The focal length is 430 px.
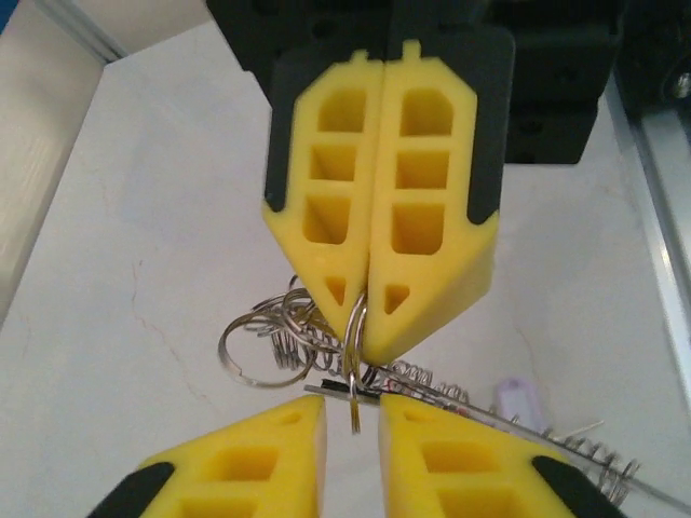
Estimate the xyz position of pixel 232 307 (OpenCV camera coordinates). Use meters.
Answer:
(-0.107, 0.046, 0.400)

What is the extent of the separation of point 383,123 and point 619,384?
0.822 ft

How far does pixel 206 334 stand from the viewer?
399 mm

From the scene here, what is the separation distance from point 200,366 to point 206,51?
463 mm

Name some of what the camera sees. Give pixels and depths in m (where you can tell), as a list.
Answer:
- thin ring (357, 324)
- worktop (130, 281): 0.475 m

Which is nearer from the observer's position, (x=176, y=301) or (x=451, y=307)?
(x=451, y=307)

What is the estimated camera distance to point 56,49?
27.27 inches

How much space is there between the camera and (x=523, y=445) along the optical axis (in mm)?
68

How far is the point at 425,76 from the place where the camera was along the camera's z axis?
0.283 ft

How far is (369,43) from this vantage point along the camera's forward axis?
95 millimetres

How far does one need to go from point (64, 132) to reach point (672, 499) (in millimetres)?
852

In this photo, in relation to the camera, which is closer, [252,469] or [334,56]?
[252,469]

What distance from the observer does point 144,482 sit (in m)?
0.060

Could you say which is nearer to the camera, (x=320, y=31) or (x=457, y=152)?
(x=457, y=152)

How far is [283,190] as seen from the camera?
3.71 inches

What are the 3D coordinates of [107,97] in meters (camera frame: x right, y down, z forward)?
(-0.387, -0.261, 0.682)

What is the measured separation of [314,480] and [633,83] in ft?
1.213

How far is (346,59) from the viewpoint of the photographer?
0.094 m
